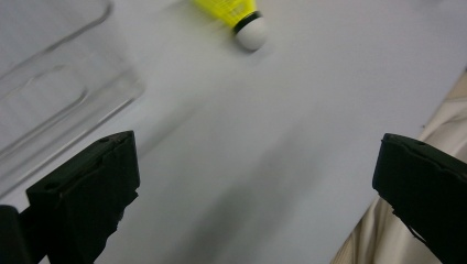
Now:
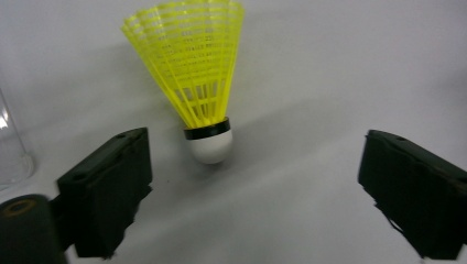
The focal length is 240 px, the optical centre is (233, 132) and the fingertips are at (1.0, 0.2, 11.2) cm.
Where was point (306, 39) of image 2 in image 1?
out of view
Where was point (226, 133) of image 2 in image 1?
[258, 19]
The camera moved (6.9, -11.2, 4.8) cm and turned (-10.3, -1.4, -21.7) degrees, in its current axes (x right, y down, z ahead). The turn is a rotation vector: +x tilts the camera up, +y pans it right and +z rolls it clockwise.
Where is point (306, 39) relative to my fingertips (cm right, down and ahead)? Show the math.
Match in image 1: out of view, so can't triangulate
Estimated depth ≈ 17.2 cm
Right of the camera = (x − centre x) × depth ÷ focal length = (306 − 233) × 17.2 ÷ 240 = 5.2 cm
Down from the camera = (y − centre y) × depth ÷ focal length = (39 − 132) × 17.2 ÷ 240 = -6.7 cm
Offset = (right, down, depth) − fingertips = (5.2, -6.7, 17.2) − (1.0, 0.2, 11.2) = (4.2, -6.9, 6.0) cm
Would the fingertips close on that exact spot? no
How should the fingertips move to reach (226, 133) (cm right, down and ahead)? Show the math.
Match in image 1: (258, 19)
Lens distortion: small
With the camera's turn undone = (258, 19) rotated by (10.3, 1.4, 21.7) degrees = (320, -18)
Shift in y = -18 − 133 = -151 px
Pixels from centre = -18 − 132 = -150 px
Depth = (focal length × move down − pixels from centre × move ahead) ÷ shift = (240 × (-11.2) − (-150) × 4.8) ÷ (-151) = (-2688 − (-720)) ÷ (-151) = -1968 ÷ (-151) = 13.0 cm
Right of the camera = (x − centre x) × depth ÷ focal length = (226 − 233) × 13.0 ÷ 240 = -0.4 cm
Down from the camera = (y − centre y) × depth ÷ focal length = (133 − 132) × 13.0 ÷ 240 = 0.1 cm
Offset = (right, down, depth) − fingertips = (-0.4, 0.1, 13.0) − (1.0, 0.2, 11.2) = (-1.4, -0.1, 1.8) cm
Would the fingertips close on that exact spot? no
